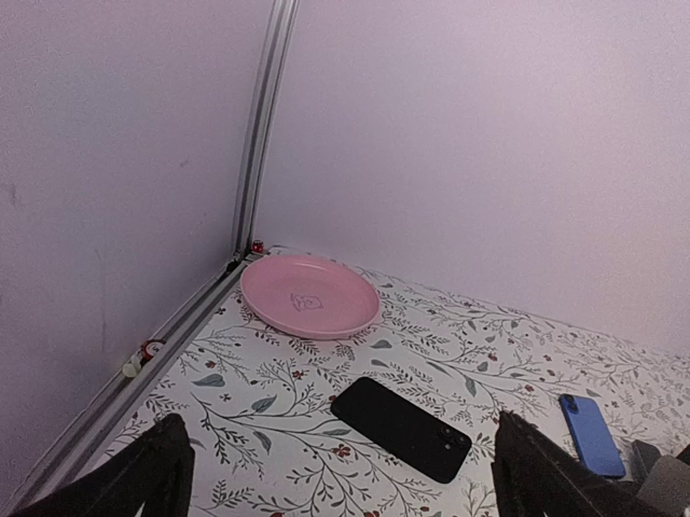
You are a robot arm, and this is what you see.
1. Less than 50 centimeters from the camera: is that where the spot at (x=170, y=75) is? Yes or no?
Yes
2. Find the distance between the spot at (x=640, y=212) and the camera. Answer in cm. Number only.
53.4
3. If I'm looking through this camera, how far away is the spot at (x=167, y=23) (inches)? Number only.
11.3
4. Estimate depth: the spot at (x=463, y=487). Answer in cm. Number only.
29.0
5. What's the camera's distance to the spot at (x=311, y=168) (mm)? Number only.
614
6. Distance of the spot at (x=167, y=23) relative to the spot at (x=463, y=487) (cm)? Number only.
53.6
